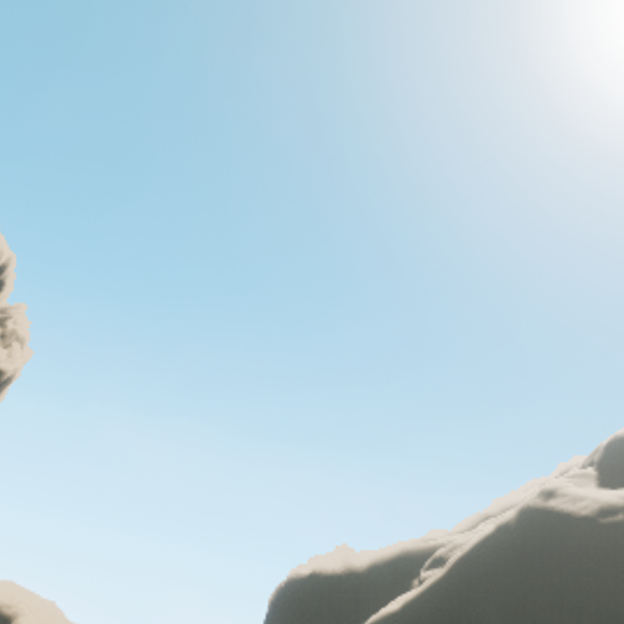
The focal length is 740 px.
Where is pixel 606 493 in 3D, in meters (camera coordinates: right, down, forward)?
(19.59, 13.00, 56.23)

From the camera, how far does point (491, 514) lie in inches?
2914

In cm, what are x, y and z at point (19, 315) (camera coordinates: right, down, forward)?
(-2553, 38, 6049)

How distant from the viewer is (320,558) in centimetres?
7875

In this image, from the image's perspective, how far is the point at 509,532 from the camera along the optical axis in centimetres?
5571

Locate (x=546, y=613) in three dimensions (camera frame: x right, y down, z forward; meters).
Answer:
(14.20, 19.41, 49.83)

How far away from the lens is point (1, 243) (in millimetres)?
59097

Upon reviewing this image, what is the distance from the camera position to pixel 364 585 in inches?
2917

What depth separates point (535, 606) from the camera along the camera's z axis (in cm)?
5033

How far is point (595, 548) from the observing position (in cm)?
5143

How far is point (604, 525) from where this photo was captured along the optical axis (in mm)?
52179

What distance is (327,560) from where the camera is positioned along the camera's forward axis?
255 ft
